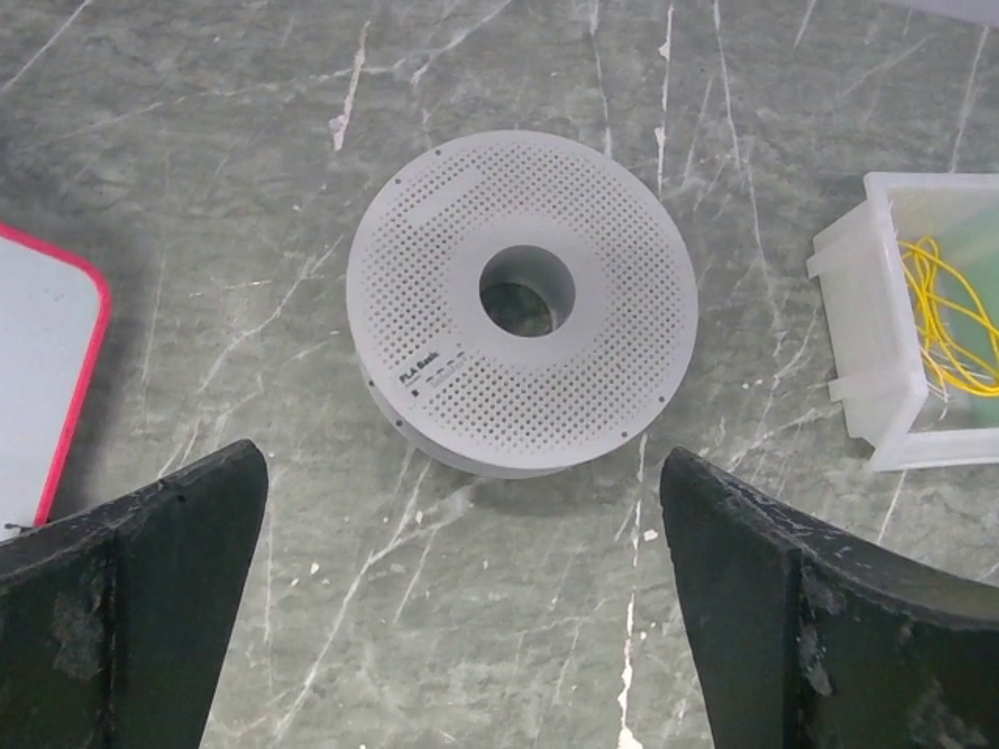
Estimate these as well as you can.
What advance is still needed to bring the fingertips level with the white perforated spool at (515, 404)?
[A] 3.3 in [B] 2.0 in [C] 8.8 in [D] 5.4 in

[D]

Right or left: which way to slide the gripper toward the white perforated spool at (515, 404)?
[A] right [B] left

[A]

